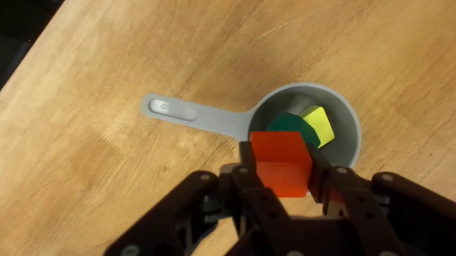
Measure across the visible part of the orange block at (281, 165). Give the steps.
True size ≈ 4.1 cm
Edges: (281, 131), (281, 197)
Apparent size = 197 − 131 = 66 px
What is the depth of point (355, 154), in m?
0.193
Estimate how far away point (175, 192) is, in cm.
10.8
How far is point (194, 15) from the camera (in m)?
0.247
